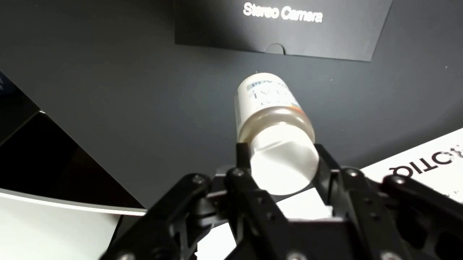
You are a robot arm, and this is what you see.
Do you know how wide the bottle seen at (274, 125) is?
1) 0.02 metres
2) 0.01 metres
3) 0.04 metres
Answer: 3
